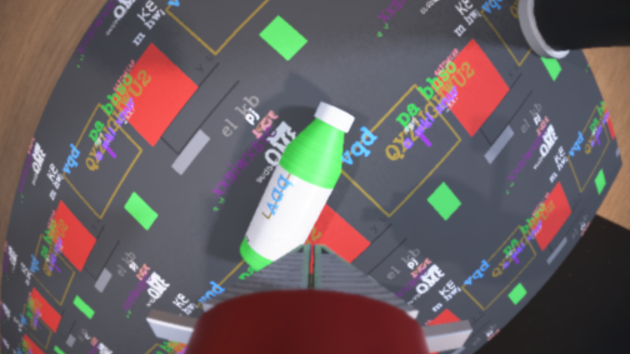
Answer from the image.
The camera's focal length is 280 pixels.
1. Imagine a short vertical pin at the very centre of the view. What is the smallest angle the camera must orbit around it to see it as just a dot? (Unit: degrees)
14 deg.
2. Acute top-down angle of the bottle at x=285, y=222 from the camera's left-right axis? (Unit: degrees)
64 deg.
